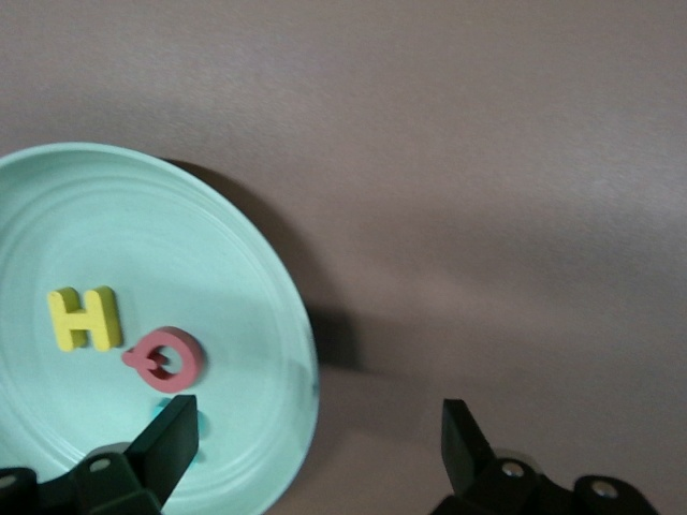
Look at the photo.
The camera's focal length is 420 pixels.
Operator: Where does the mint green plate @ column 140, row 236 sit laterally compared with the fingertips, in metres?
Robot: left by 0.089
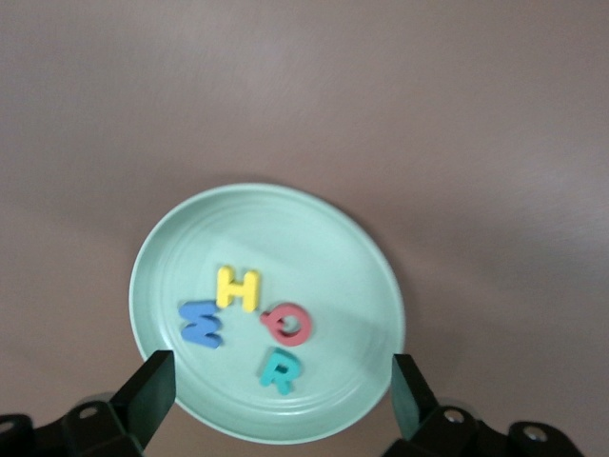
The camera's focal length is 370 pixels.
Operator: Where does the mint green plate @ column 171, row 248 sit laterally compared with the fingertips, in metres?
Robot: left by 0.092
